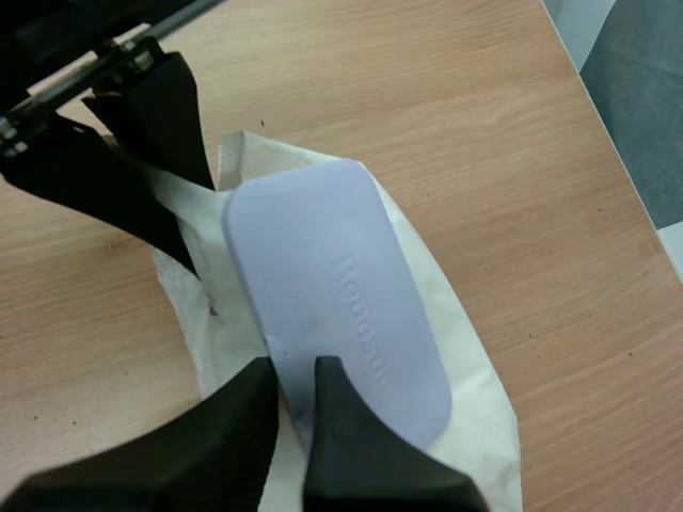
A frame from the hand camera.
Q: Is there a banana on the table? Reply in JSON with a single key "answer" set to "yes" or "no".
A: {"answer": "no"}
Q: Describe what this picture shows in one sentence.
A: Black gripper fingers reach in over a wooden surface where a pale purple, rounded rectangular object with raised lettering lies on a crumpled white wrapper.
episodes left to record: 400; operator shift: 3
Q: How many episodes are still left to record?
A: 400 episodes
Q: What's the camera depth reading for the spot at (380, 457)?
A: 0.061 m.
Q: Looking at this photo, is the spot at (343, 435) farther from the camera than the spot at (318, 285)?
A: No.
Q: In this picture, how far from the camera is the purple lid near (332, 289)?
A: 0.131 m.
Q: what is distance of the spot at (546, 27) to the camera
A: 0.303 m.
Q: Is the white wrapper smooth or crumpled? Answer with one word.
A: Crumpled
